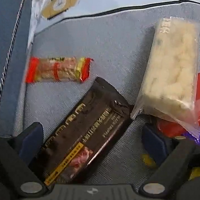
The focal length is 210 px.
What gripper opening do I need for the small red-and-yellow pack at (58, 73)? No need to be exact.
25 millimetres

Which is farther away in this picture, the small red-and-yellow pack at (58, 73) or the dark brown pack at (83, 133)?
the small red-and-yellow pack

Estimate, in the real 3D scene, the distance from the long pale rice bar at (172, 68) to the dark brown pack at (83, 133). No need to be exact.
84 millimetres

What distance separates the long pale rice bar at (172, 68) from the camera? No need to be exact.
153 millimetres

